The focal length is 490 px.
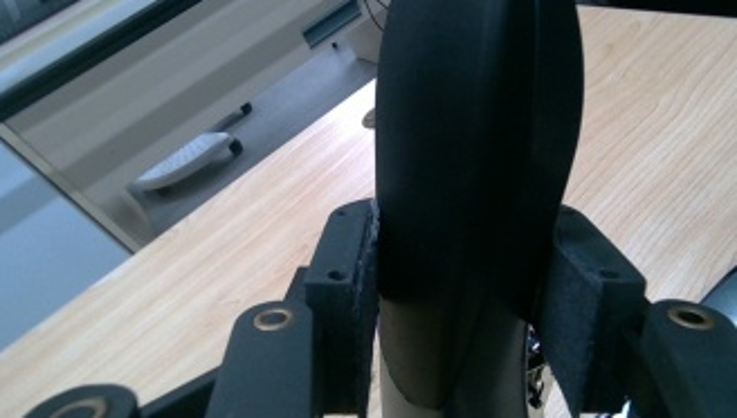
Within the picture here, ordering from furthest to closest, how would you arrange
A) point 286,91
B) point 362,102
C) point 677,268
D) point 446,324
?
point 286,91 → point 362,102 → point 677,268 → point 446,324

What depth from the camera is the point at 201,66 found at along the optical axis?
4.804 ft

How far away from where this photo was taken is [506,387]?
9.0cm

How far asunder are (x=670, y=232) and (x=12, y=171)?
142.6 cm

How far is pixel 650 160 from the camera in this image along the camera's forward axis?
34.0 cm

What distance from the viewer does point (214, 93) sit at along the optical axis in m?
1.518

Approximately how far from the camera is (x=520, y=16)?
0.228 ft

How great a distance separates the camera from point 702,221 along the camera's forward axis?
11.36 inches

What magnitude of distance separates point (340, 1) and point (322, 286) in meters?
1.681

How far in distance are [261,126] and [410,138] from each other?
2.096 m

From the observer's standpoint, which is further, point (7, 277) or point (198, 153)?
point (198, 153)

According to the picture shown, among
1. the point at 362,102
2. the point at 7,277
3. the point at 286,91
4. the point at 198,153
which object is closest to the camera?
the point at 362,102

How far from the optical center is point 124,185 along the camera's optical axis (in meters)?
1.464

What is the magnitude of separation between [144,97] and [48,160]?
0.291 m

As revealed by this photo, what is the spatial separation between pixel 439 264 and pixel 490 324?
0.047 ft

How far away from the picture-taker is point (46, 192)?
4.268 ft

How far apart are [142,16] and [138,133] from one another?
1.562 ft

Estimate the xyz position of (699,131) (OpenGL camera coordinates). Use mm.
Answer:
(242, 57, -339)

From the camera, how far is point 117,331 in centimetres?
46.6

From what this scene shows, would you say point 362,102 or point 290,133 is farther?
point 290,133

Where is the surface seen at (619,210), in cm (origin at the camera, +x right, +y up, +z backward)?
(17.1, -0.1, -32.2)

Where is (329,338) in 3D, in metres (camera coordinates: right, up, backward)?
(-0.006, -0.020, -0.077)

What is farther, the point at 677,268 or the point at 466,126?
the point at 677,268
